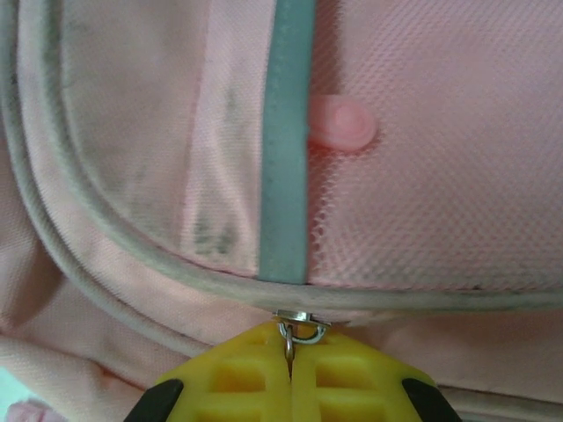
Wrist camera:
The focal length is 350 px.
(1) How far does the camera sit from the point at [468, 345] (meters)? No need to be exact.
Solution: about 0.09 m
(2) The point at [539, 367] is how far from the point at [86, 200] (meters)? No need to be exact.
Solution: about 0.12 m
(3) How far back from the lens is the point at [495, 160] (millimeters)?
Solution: about 75 mm
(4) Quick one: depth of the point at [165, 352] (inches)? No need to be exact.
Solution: about 4 in
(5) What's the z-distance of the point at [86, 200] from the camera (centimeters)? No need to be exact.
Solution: about 8 cm
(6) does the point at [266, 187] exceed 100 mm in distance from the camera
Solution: no
